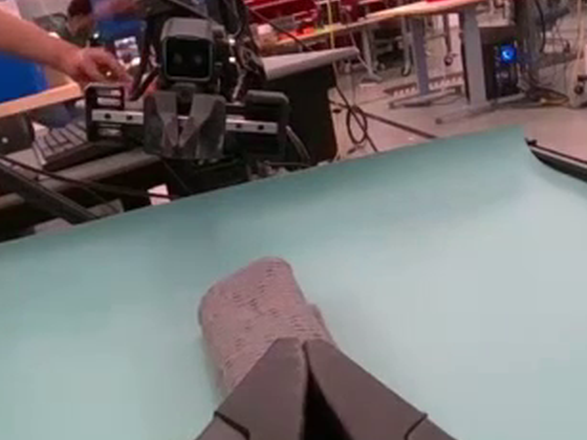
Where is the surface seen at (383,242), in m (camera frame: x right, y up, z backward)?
(0.092, -0.024, -0.664)

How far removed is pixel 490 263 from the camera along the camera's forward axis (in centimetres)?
56.8

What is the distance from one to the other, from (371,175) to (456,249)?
299 mm

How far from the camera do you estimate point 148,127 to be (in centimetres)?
55.5

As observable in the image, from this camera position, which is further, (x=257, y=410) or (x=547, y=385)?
(x=547, y=385)

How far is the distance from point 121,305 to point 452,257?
0.333 m

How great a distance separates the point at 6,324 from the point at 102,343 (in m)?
0.160

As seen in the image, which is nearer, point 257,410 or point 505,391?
point 257,410

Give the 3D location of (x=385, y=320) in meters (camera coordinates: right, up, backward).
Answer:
(0.072, -0.080, -0.498)

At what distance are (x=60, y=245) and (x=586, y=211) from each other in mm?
661

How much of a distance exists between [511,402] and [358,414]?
0.327 meters

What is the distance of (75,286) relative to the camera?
0.703 meters

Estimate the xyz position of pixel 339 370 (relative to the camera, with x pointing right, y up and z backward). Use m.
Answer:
(0.006, -0.022, -0.089)

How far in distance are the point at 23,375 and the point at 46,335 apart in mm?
80

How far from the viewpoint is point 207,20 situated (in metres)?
0.592

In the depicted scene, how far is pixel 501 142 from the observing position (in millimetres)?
925

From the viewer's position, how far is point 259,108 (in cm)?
60.5

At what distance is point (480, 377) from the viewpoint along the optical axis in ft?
1.311

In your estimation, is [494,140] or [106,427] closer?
[106,427]

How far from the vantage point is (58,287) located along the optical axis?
2.319 ft

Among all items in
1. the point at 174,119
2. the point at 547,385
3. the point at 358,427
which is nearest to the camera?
the point at 358,427

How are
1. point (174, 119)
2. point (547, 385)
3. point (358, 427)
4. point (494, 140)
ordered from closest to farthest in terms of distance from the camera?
point (358, 427) < point (547, 385) < point (174, 119) < point (494, 140)

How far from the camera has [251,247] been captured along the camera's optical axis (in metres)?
0.724
